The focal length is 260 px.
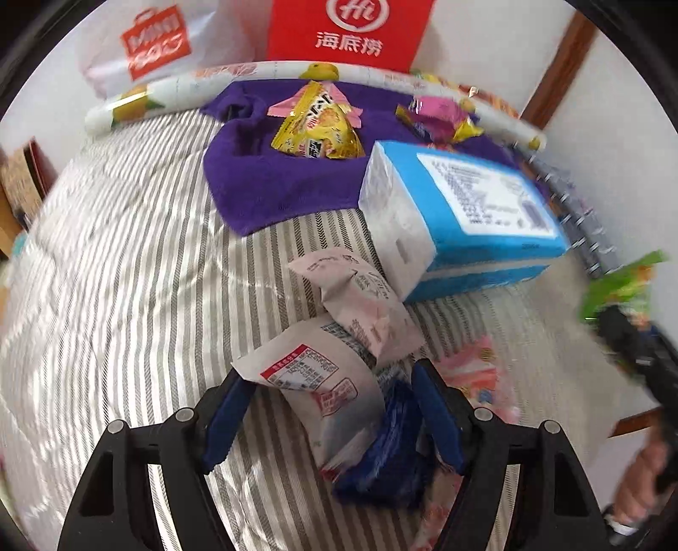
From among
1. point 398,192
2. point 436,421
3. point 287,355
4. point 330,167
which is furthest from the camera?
point 330,167

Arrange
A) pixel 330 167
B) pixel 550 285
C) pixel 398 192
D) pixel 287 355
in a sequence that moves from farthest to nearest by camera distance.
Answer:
pixel 550 285, pixel 330 167, pixel 398 192, pixel 287 355

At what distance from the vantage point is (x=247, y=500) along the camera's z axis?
90 mm

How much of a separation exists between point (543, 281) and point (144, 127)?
0.493m

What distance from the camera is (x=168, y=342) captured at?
4.66 inches

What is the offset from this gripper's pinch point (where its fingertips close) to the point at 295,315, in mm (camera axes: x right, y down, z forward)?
(-21, -23, 9)

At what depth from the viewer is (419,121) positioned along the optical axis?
23.6 cm

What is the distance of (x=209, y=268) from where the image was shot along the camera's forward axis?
5.66 inches

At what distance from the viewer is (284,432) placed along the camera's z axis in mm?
109

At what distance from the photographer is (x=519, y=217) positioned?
0.133 metres

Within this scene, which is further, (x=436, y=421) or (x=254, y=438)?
(x=254, y=438)

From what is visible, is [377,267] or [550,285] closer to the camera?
[377,267]

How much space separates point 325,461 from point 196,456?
2.06 inches

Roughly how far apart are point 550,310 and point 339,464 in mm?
227

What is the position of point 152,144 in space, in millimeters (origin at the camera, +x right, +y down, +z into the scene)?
(-197, -162, 196)

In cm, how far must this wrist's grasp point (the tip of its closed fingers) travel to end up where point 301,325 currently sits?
2.8

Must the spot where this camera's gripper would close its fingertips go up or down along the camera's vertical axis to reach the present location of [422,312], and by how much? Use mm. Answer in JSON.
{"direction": "up", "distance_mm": 24}

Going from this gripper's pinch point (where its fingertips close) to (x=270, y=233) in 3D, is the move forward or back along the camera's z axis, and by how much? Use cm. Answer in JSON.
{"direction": "forward", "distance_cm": 3.2}

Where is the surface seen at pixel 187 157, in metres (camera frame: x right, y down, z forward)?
(-0.138, -0.129, 0.192)

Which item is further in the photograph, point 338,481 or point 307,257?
point 307,257

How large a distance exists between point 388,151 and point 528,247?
0.104m

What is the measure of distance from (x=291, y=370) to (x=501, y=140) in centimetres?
57.0

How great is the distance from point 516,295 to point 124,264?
0.297 meters

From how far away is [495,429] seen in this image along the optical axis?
0.062 m

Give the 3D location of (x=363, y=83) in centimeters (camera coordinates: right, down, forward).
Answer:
(3.9, -28.0, 26.1)

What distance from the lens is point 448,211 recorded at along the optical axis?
116 millimetres

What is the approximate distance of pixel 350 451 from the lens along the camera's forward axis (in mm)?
91
